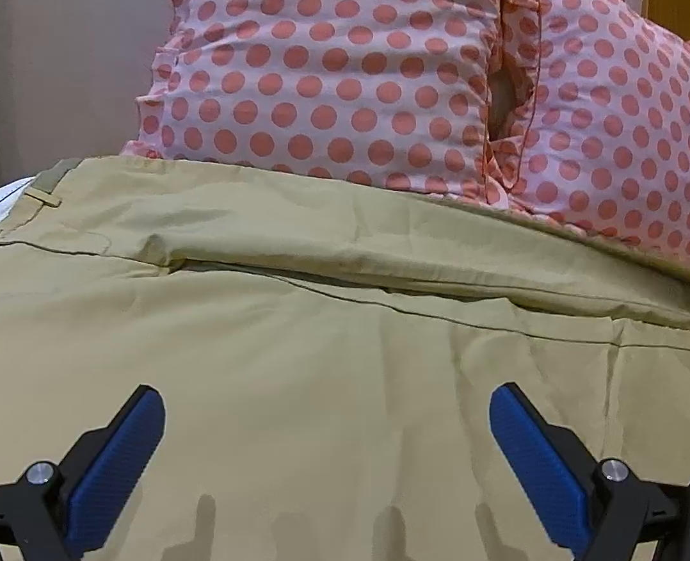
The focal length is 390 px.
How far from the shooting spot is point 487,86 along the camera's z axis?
0.441 metres

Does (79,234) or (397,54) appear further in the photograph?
(397,54)

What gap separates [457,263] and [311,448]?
0.590 ft

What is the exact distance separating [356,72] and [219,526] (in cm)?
44.1

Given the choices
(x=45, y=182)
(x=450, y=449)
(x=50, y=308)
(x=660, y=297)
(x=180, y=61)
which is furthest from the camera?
(x=180, y=61)

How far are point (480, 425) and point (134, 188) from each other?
1.234 feet

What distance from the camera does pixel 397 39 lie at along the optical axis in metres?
0.395

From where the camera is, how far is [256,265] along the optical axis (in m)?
0.268

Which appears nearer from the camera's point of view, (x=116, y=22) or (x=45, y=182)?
(x=45, y=182)

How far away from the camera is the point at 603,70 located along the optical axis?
1.226 feet

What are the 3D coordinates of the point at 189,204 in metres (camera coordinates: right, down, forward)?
(-0.129, -0.064, 0.306)

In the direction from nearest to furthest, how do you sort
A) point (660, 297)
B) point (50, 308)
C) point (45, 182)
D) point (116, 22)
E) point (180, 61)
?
point (50, 308) < point (660, 297) < point (45, 182) < point (180, 61) < point (116, 22)

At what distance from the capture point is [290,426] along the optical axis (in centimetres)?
17.3

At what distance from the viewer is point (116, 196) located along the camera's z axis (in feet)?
1.127

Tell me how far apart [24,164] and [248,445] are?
79.2cm

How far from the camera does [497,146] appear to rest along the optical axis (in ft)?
1.637

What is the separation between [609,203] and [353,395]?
43.7cm

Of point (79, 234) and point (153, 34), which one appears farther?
point (153, 34)

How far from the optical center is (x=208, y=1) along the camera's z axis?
0.386 m

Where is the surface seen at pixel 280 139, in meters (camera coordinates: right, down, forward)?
(-0.073, -0.160, 0.422)

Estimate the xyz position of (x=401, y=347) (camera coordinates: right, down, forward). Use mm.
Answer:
(33, 39, 225)

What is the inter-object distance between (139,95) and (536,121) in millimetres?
600

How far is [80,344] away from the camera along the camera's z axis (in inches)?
7.18
